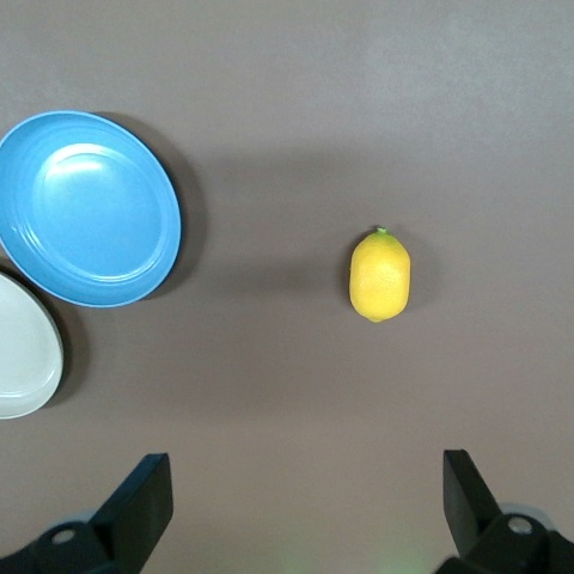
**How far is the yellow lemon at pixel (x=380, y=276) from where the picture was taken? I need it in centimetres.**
42.6 centimetres

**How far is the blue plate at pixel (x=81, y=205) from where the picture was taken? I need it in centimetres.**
47.5 centimetres

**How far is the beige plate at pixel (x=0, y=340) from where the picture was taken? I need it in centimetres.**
53.0 centimetres

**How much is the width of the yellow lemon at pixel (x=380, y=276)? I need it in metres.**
0.057 metres

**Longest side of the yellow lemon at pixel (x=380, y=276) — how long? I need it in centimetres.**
9.2 centimetres

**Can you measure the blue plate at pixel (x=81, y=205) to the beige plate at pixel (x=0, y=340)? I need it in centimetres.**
20.1 centimetres

